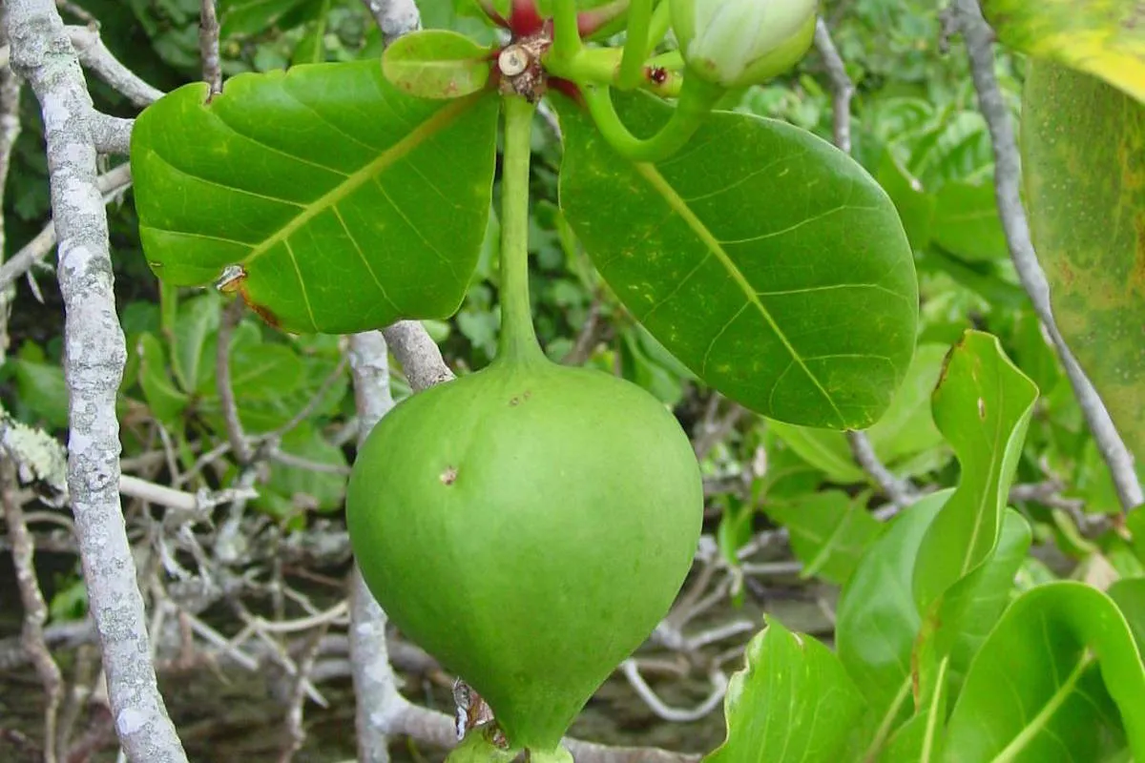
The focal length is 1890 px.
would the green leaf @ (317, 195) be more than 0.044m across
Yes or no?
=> yes
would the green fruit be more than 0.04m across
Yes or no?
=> yes
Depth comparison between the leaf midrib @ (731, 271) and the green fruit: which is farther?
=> leaf midrib
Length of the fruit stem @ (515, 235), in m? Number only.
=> 0.07
